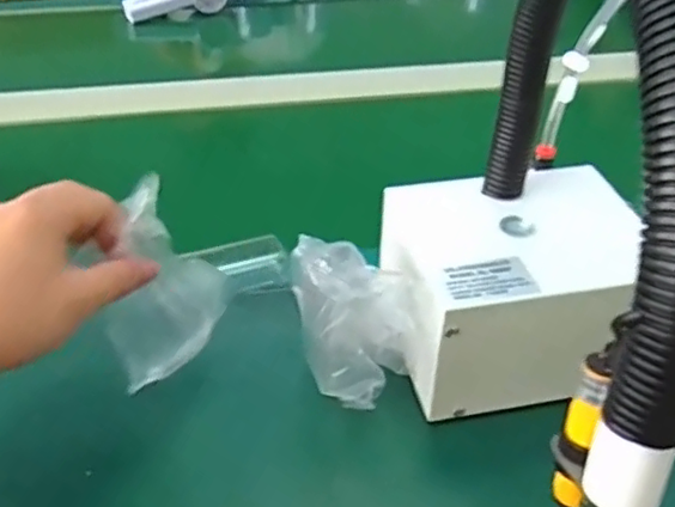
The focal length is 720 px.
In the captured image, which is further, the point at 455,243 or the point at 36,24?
the point at 36,24

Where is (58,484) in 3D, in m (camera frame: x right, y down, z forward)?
(-0.181, 0.150, 0.468)

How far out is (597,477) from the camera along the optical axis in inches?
10.60

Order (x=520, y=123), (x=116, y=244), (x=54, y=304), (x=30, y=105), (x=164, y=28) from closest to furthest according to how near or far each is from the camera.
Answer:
(x=54, y=304) → (x=116, y=244) → (x=520, y=123) → (x=30, y=105) → (x=164, y=28)

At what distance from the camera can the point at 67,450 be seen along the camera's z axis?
18.68 inches

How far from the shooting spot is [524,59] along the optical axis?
44.3cm

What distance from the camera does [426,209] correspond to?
1.590 ft

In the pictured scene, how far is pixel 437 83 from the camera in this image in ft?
3.094

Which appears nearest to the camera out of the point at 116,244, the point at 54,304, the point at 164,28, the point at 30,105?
the point at 54,304

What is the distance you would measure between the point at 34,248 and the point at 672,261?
300 millimetres

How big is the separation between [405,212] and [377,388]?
0.389 ft

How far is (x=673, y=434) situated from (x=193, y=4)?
0.999 meters

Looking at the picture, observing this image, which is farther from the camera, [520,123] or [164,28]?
[164,28]

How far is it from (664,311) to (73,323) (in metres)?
0.288

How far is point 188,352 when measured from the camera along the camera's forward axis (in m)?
0.498

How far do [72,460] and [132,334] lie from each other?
3.59 inches

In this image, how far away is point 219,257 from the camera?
571 mm

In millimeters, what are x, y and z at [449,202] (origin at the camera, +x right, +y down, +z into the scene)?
(76, -34, 489)

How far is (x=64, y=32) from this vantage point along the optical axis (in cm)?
122.1

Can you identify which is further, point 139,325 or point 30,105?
point 30,105

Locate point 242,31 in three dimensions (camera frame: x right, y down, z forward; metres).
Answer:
(-0.158, -0.368, 1.197)

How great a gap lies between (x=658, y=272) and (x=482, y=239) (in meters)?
0.228

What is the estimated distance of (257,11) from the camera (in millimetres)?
1184
